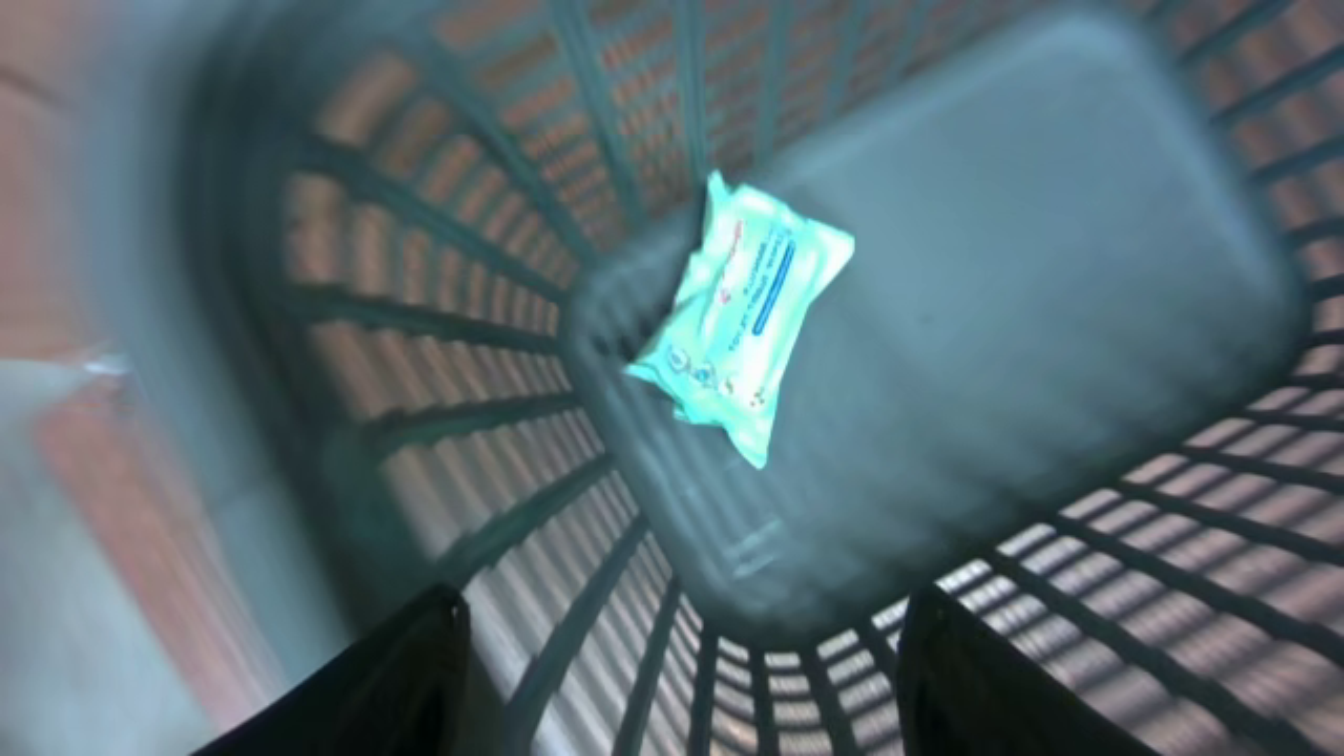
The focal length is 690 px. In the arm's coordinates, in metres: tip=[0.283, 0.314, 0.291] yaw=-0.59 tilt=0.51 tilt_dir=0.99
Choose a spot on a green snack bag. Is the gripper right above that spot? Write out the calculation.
Green snack bag: pixel (771, 255)
Spot straight below the gripper: (673, 470)
Offset right in the picture ≈ 0.046 m
Offset up in the picture ≈ 0.108 m
Picture right, in the arm's axes = (cos(yaw), sin(yaw)) = (cos(-0.59), sin(-0.59)) = (0.831, -0.556)
Picture up, in the arm's axes = (-sin(yaw), cos(yaw)) = (0.556, 0.831)
Move = offset right × picture right + offset up × picture up = 0.046 × (0.831, -0.556) + 0.108 × (0.556, 0.831) = (0.098, 0.064) m
Target = tip + move = (0.283, 0.314) + (0.098, 0.064) = (0.381, 0.378) m
Length of the move = √(0.098² + 0.064²) = 0.117 m
Lined up (within 0.02 m)? 0.117 ≥ 0.02, so no
